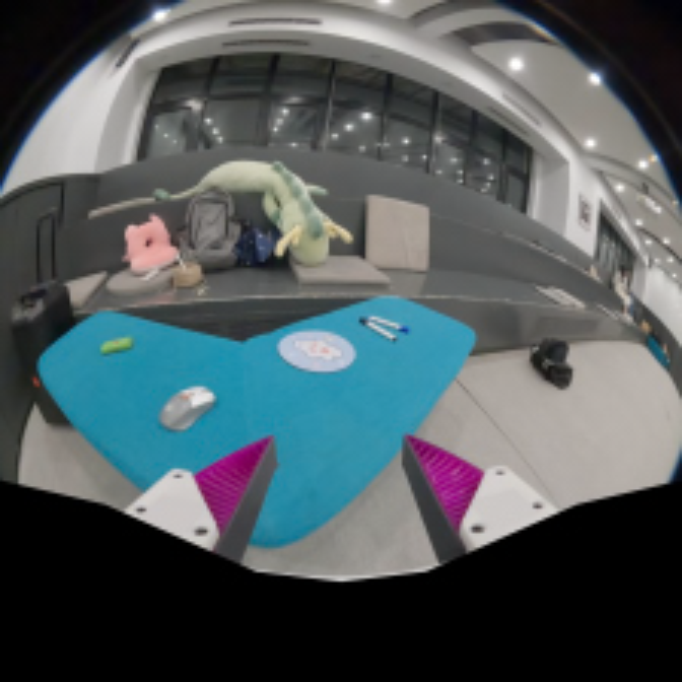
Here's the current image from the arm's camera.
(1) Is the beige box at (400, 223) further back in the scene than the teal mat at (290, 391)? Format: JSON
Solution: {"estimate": true}
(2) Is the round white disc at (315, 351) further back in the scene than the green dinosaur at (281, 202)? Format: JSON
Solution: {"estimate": false}
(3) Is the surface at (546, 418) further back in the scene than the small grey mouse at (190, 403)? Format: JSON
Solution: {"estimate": true}
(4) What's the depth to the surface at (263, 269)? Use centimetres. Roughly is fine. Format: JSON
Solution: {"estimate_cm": 132}
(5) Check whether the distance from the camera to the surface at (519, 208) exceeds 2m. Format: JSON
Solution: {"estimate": true}
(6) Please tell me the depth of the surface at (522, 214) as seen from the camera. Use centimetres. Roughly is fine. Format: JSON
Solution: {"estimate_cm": 254}
